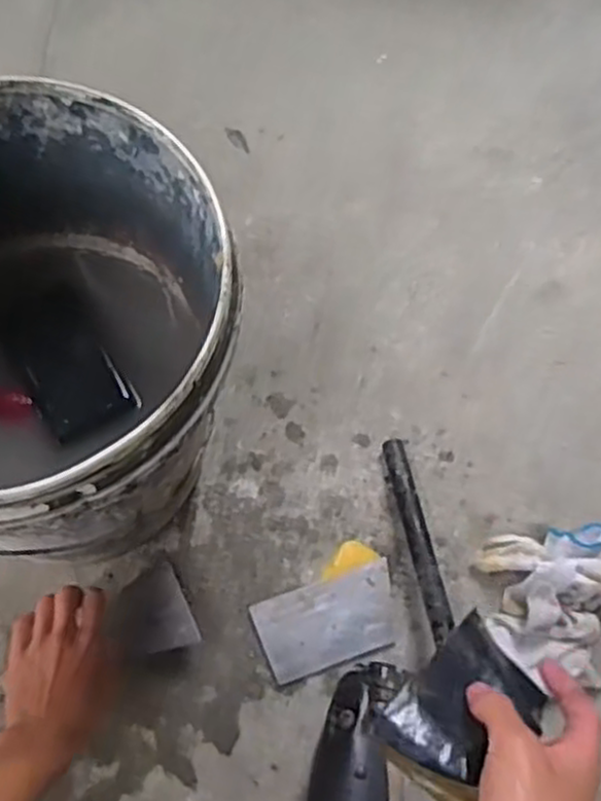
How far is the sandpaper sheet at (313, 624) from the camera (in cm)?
74.7
